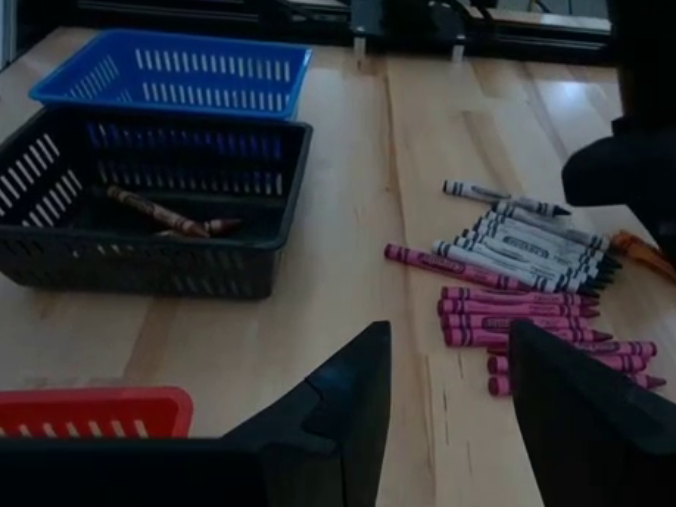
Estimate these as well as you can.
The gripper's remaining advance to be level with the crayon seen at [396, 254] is 17 centimetres.
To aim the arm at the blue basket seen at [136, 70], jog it 22 centimetres to the left and 6 centimetres up.
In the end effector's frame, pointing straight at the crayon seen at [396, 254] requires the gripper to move down.
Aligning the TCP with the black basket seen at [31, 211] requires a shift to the left.
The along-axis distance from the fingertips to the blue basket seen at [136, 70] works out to 30 centimetres.
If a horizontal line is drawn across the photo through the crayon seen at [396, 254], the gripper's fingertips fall below it.
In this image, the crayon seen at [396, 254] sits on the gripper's left.
